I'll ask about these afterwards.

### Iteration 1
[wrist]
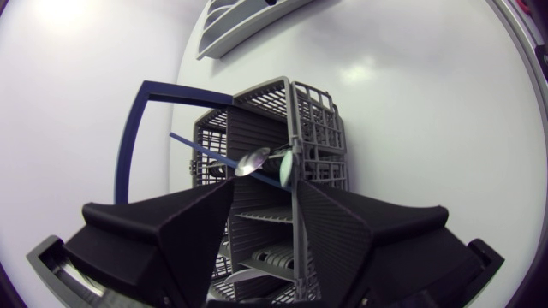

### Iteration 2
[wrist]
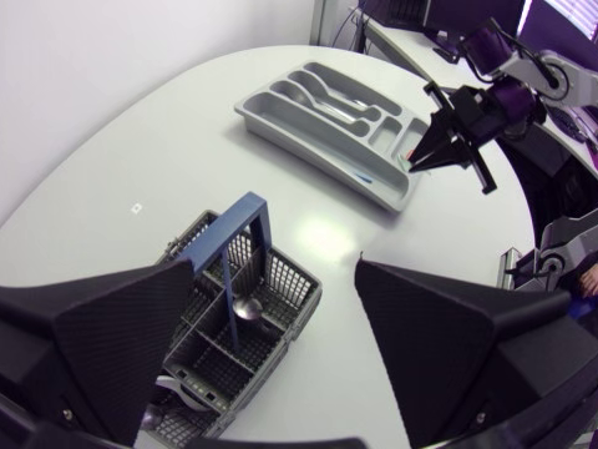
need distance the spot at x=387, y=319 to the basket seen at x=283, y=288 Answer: approximately 10.4 in
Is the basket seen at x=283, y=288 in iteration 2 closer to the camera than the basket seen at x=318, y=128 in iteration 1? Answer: no
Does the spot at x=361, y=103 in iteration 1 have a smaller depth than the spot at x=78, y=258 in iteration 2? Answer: yes
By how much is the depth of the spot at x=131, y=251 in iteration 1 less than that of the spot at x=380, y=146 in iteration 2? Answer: 19.9 in
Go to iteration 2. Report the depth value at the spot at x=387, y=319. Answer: approximately 3.5 in
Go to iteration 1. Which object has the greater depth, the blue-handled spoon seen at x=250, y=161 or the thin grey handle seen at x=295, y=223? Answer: the blue-handled spoon
